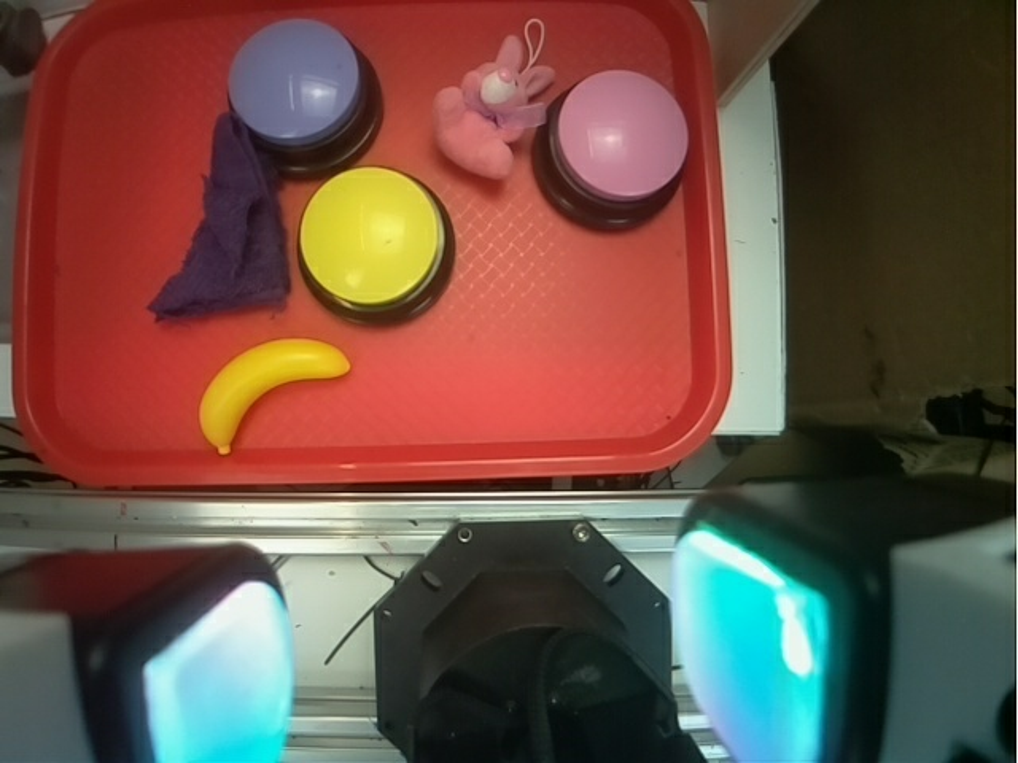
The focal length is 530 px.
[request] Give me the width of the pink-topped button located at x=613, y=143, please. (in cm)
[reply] 7.2 centimeters.
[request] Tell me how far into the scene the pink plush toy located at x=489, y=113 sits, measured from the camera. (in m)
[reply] 0.280 meters.
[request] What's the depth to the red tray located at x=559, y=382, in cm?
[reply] 30.1 centimeters.
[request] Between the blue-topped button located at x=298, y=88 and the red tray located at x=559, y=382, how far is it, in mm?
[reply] 210 millimeters.
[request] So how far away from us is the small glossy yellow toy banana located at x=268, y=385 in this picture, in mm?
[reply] 280 millimeters.
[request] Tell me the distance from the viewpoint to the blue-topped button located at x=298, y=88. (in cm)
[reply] 26.5 centimeters.
